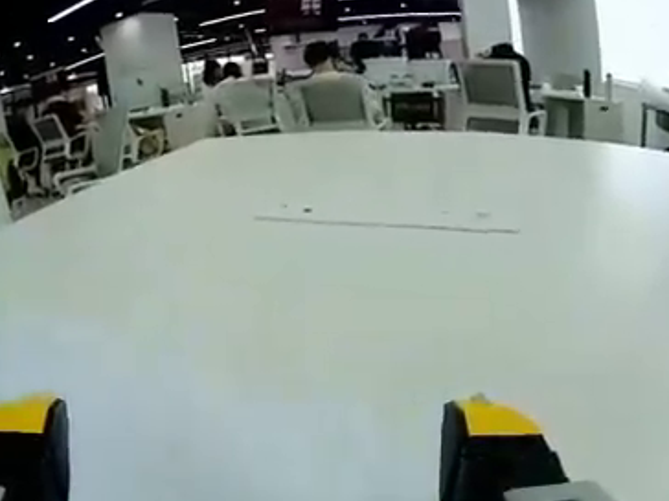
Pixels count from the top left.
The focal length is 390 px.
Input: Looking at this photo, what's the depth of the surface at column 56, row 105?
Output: 329.3 cm
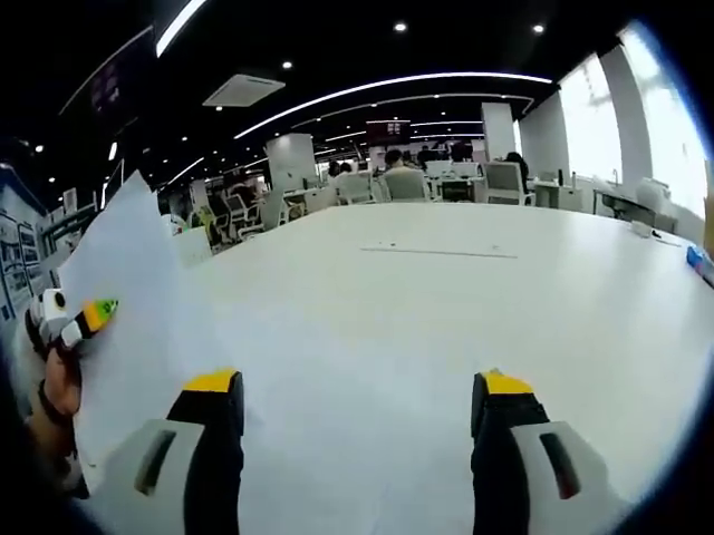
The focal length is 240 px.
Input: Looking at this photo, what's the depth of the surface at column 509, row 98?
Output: 326.8 cm
